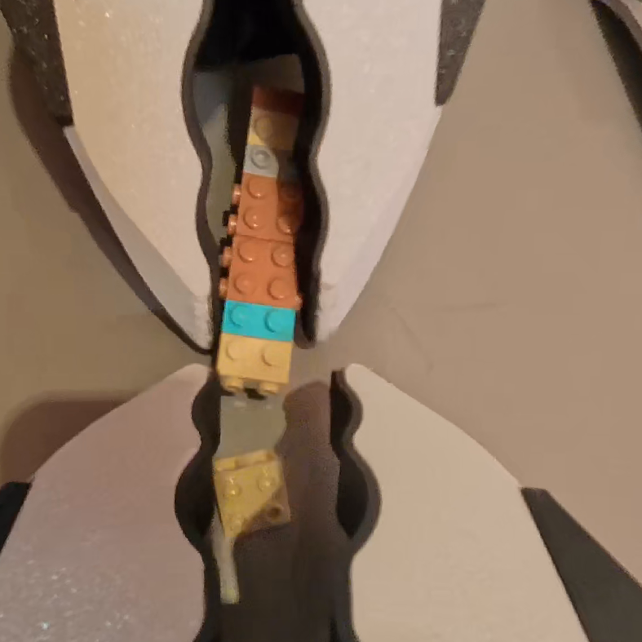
The surface at (x=323, y=369) has a depth from the camera of 16.7 cm.
From the lens, the small tan brick near (x=253, y=494) is about 15.0 cm away.
The range from the camera to the surface at (x=201, y=90) is 19.2 cm.
From where the picture was taken, the surface at (x=336, y=407) is about 12.1 cm away.
Between the surface at (x=100, y=561) and the surface at (x=325, y=208), the lens is nearest to the surface at (x=100, y=561).
